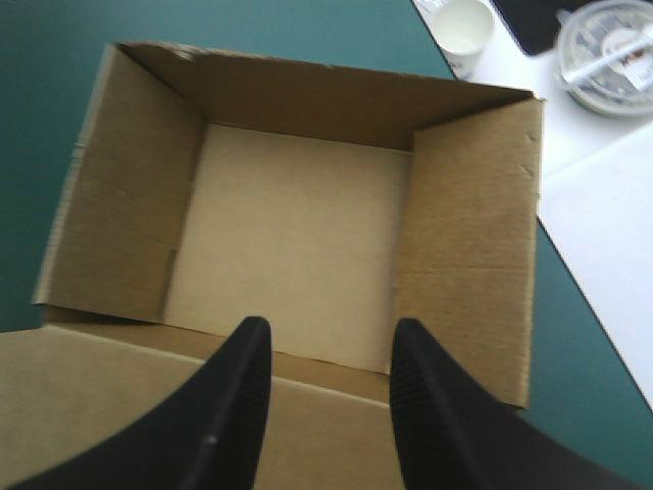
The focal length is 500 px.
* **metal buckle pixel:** Not in frame.
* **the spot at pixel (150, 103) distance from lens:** 36.1 centimeters.
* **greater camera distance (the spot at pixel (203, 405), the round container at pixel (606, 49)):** The round container at pixel (606, 49).
